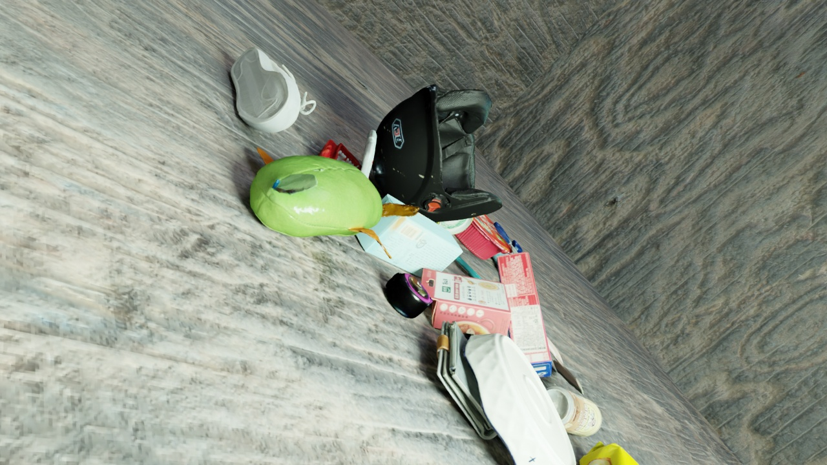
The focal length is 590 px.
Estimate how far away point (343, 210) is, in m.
0.67
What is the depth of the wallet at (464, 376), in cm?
71.1
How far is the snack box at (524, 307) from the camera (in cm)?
95.3
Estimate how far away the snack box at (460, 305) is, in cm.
84.8
